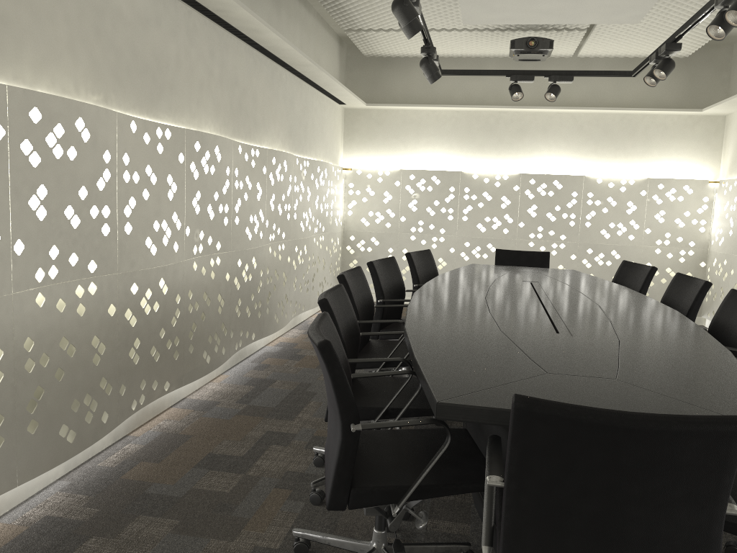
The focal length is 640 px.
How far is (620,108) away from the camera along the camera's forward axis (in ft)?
19.6

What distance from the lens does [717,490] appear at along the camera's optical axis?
119cm

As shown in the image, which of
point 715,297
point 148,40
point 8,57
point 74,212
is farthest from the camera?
point 715,297

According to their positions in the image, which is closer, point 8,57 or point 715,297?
point 8,57

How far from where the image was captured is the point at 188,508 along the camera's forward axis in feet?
7.38

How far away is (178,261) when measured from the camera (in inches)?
123

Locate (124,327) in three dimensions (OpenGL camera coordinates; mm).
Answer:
(-1034, -218, -2701)

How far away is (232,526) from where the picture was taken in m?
2.14

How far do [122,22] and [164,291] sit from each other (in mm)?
1233

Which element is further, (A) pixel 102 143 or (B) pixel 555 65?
(B) pixel 555 65

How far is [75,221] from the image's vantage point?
244 centimetres

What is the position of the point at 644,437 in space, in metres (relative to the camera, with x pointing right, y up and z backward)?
(0.49, -0.29, -1.14)

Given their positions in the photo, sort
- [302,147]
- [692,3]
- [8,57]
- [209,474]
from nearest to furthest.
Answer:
[8,57] → [209,474] → [692,3] → [302,147]

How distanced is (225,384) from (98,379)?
3.96 feet

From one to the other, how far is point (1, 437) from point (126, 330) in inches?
27.4

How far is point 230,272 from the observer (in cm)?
381

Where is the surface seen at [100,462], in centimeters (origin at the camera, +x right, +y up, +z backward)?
(-109, -75, -259)

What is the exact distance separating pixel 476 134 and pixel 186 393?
4.21m

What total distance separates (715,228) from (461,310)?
4.32 meters

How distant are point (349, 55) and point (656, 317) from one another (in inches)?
190

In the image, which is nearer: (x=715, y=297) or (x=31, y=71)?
(x=31, y=71)

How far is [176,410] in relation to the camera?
3.24 metres

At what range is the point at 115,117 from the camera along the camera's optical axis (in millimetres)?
2542
